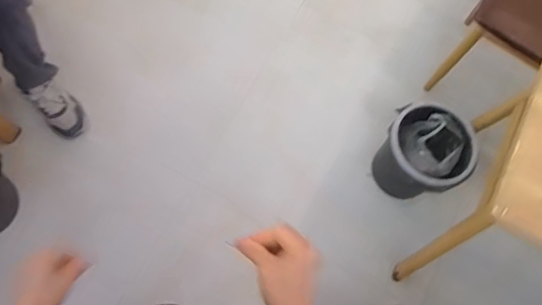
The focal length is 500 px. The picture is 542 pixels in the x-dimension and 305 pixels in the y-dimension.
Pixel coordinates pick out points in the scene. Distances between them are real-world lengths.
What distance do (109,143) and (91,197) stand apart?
181 mm

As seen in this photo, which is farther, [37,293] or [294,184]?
[294,184]

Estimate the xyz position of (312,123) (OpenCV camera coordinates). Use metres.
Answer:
(0.147, -0.101, 1.767)

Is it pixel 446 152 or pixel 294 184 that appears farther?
pixel 294 184

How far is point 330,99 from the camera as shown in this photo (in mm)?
1795

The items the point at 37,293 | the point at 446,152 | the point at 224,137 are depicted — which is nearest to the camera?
the point at 37,293

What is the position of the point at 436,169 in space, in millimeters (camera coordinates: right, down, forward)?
(478, 49, 1438)

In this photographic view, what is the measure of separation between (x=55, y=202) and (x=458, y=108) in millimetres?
1353

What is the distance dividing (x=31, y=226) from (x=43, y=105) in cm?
37.7

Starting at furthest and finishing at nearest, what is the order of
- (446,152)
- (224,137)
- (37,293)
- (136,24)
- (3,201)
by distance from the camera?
(136,24) > (224,137) > (446,152) > (3,201) > (37,293)

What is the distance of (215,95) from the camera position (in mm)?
1780

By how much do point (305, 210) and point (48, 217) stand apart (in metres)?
0.819

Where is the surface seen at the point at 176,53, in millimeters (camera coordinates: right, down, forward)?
(-350, -367, 1854)

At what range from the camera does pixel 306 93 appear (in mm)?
1791

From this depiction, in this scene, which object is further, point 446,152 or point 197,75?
point 197,75

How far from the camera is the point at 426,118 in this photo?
1.477m

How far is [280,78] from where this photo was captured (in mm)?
1797

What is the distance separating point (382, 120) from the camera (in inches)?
70.25

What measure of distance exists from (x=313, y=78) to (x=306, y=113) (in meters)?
0.135

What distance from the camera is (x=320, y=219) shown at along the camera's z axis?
167.1 cm

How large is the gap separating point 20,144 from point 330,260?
1.053 m

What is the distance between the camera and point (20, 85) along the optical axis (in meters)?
1.463

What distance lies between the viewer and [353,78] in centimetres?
182.1
